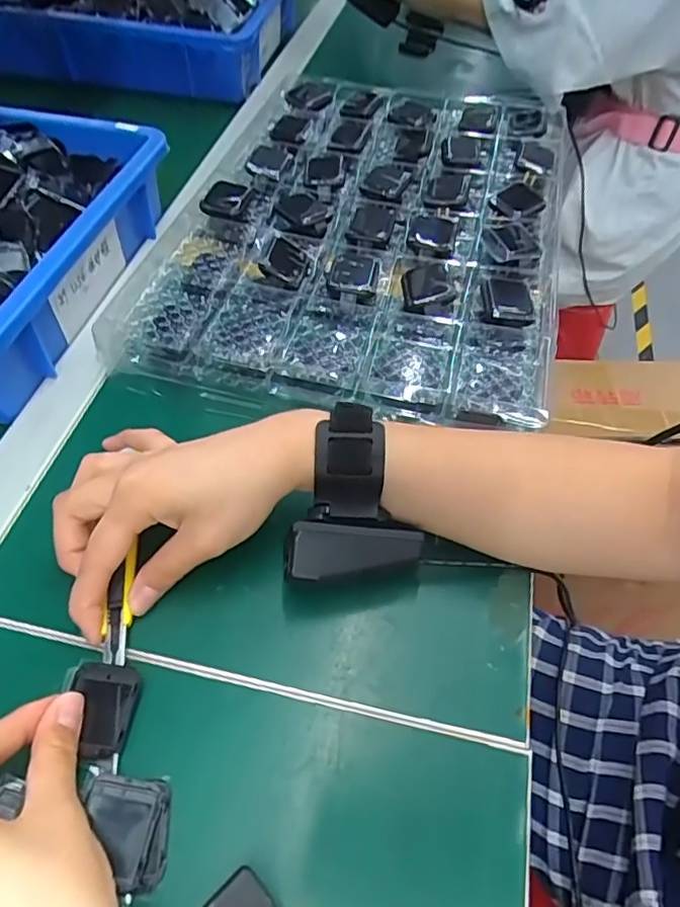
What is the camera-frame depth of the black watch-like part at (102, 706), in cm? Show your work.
Edge pixels: (105, 663), (105, 761)
Real span across the line of sight: about 4.6 cm
Apparent span = 761 - 663 = 98 px
Focal length: about 580 px
Depth = focal length * real span / apparent span = 580 * 4.6 / 98 = 27.2 cm
